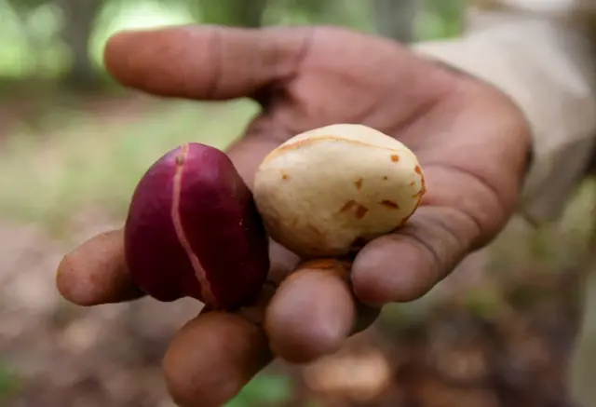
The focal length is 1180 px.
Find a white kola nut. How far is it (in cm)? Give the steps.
Position in the image: (336, 189)
Edges: (258, 206), (422, 172)
Size in the image = sqrt((422 - 258)^2 + (206 - 172)^2) = 167 px
True size ≈ 4.1 cm
Distance from the camera = focal length * true size / size in the image = 1180 * 4.1 / 167 = 29.0 cm
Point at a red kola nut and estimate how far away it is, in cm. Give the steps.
Position in the image: (196, 231)
Edges: (171, 151), (222, 307)
Size in the image = sqrt((222 - 171)^2 + (307 - 151)^2) = 164 px
True size ≈ 3.8 cm
Distance from the camera = focal length * true size / size in the image = 1180 * 3.8 / 164 = 27.3 cm
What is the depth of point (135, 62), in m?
0.35
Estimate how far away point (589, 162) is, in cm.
41.6
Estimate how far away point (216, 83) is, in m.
0.36
